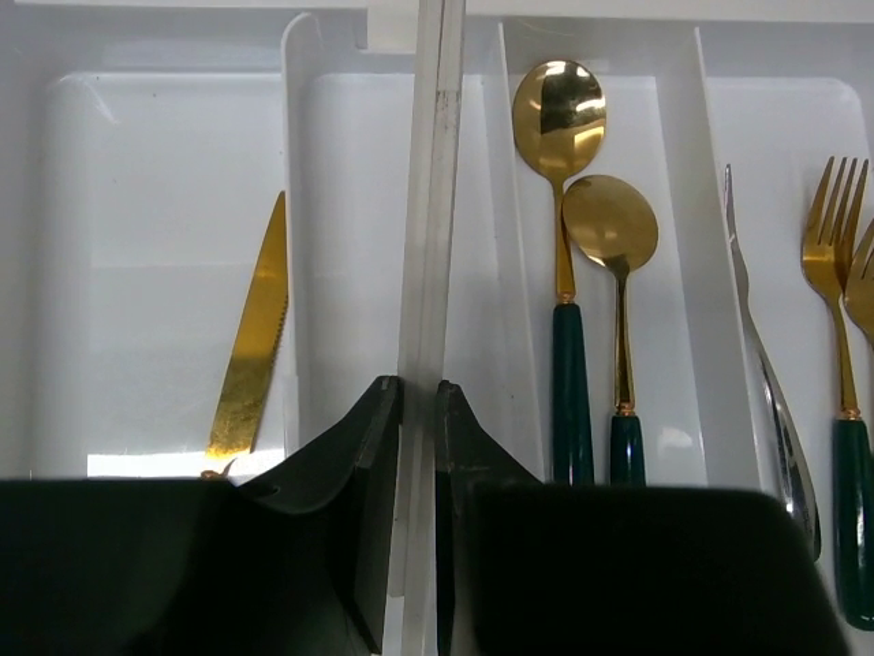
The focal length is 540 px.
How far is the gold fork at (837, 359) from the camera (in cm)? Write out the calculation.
True size ≈ 19.5 cm
Endpoints: (833, 157), (843, 611)
Apparent size = √((843 − 833)² + (611 − 157)²) = 454 px
Depth = focal length × true size / apparent size = 540 × 19.5 / 454 = 23.2 cm
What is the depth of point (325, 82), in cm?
22.0
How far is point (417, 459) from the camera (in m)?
0.153
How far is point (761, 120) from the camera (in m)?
0.243
